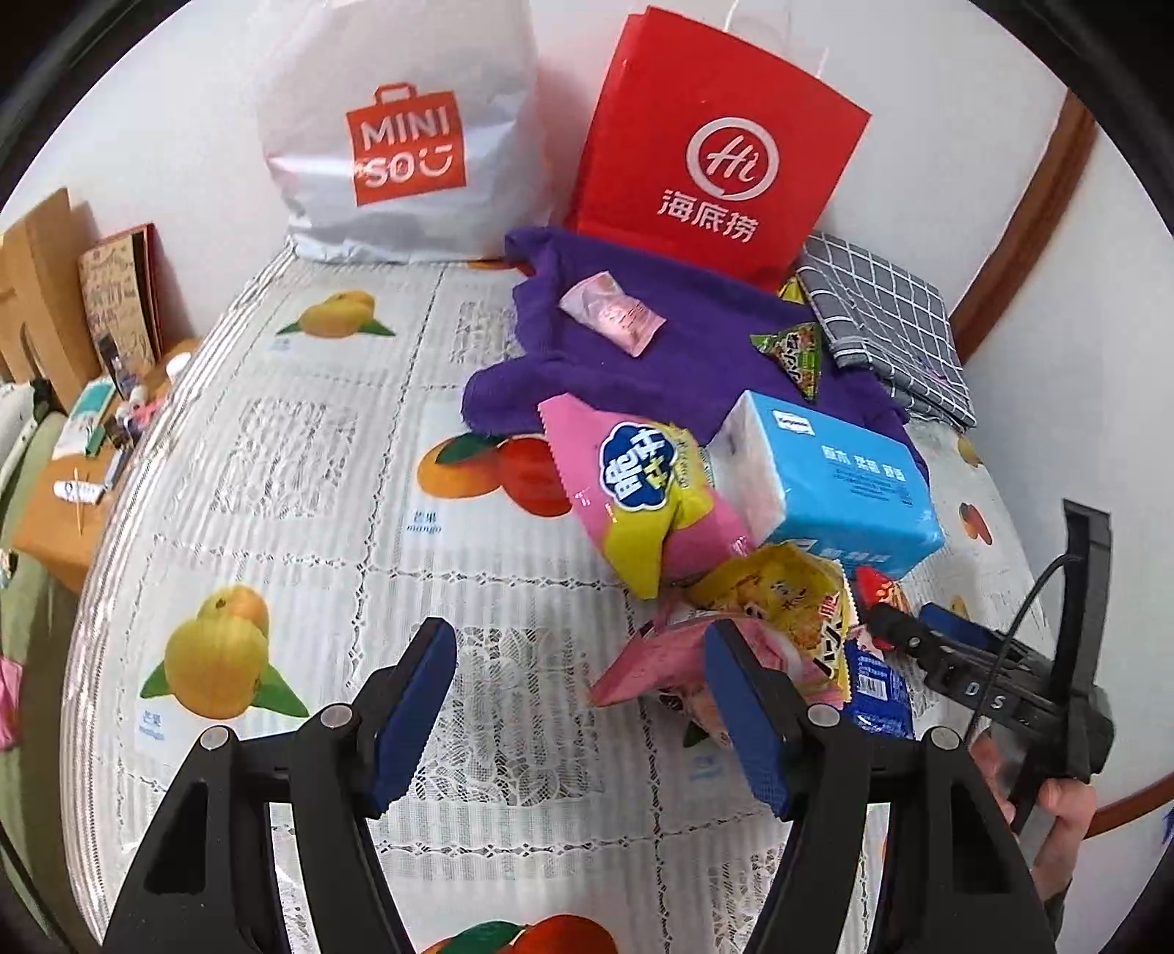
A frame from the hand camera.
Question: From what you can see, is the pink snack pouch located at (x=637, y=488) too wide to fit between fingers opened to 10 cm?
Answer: no

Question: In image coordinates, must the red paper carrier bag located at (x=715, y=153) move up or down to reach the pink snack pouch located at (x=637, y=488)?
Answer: down

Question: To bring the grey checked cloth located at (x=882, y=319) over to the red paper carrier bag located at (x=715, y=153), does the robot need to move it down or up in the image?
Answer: up

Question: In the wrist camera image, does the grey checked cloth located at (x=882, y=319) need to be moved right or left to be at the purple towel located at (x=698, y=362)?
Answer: left

